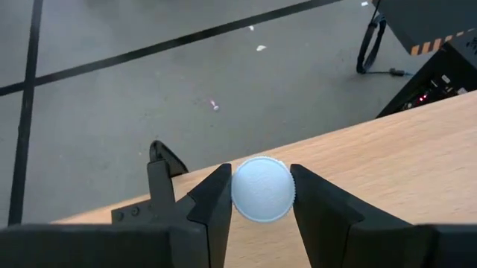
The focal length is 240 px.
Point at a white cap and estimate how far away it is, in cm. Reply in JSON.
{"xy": [262, 179], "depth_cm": 9.9}
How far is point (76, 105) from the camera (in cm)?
144.9
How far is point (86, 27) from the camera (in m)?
1.72
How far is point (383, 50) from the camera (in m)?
1.39
